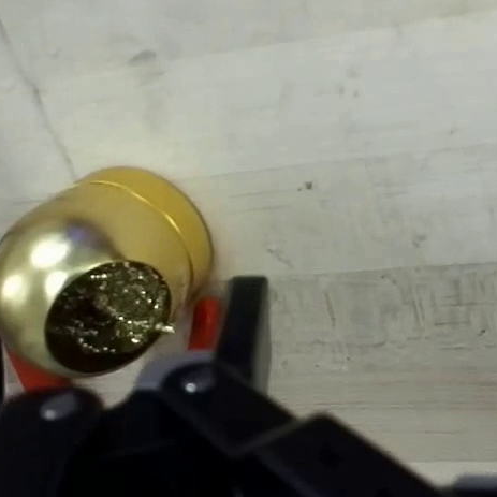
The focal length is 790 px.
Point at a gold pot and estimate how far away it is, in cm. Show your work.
Position in the image: (99, 273)
Opposite edges: (1, 335), (199, 214)
Span in the image = sqrt((199 - 1)^2 + (335 - 214)^2) = 232 px
True span ≈ 8.3 cm
Depth = focal length * true span / span in the image = 790 * 8.3 / 232 = 28.3 cm
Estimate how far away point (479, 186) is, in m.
0.282
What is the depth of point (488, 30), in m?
0.260
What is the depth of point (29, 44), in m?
0.301
